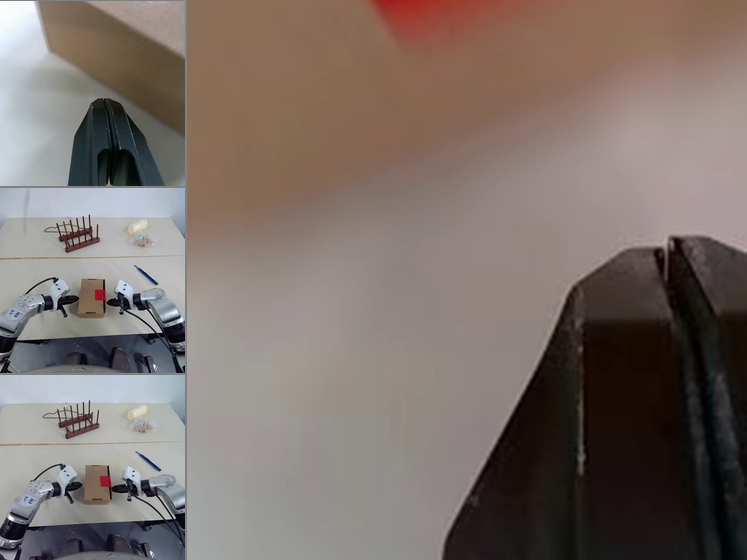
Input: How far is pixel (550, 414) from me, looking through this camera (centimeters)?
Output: about 7.1 centimeters
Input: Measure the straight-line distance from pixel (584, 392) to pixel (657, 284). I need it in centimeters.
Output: about 1.5 centimeters
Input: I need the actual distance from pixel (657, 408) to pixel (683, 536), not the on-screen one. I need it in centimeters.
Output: about 0.9 centimeters
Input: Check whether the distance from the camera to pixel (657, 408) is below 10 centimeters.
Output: yes
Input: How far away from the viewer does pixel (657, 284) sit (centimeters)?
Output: about 8.0 centimeters
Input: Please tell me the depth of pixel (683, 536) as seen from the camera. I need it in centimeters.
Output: about 6.1 centimeters
